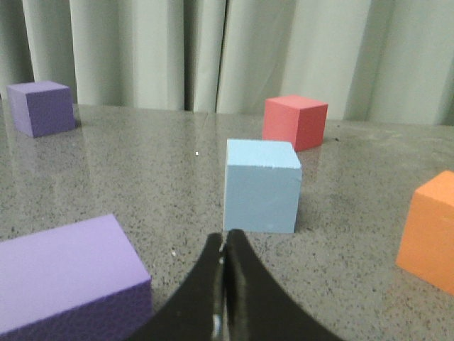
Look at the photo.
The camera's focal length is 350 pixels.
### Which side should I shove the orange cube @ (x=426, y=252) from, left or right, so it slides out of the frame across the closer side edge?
Left

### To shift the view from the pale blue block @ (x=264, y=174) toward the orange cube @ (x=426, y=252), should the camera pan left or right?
Right

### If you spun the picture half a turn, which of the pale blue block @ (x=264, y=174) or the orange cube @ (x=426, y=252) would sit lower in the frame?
The pale blue block

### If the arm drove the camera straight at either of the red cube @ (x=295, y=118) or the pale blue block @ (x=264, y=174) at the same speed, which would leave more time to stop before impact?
The red cube

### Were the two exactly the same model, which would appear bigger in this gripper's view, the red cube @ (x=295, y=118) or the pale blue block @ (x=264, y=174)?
The pale blue block

